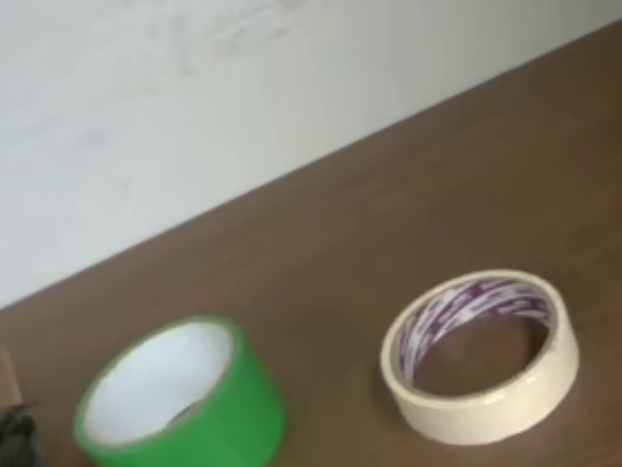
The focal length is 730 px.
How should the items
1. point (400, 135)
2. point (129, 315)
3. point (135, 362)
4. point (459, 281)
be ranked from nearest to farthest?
point (459, 281)
point (135, 362)
point (129, 315)
point (400, 135)

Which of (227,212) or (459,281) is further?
(227,212)

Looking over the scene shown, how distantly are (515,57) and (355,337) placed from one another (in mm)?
343

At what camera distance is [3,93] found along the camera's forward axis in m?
0.579

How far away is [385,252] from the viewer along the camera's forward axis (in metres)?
0.474

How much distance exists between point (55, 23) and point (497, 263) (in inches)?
14.75

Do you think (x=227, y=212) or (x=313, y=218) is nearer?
(x=313, y=218)

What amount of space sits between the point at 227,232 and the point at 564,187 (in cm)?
27.0

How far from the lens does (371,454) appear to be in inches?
13.35

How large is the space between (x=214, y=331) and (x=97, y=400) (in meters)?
0.066

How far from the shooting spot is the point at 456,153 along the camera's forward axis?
544mm

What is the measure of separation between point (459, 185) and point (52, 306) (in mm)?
341

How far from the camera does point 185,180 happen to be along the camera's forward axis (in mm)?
634

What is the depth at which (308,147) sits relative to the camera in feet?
2.091

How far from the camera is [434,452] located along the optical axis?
32.4 cm

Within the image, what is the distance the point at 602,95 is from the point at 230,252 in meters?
0.306

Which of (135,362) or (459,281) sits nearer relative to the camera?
(459,281)

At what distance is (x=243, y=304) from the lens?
49.6 cm

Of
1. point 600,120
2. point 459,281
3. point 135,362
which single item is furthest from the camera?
point 600,120

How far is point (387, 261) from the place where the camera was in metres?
0.463

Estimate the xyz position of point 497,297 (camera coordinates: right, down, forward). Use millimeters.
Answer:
(96, 33, 368)

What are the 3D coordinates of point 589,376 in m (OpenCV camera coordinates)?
(0.125, 0.064, 0.317)

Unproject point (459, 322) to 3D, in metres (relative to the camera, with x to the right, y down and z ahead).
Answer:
(0.079, 0.046, 0.380)
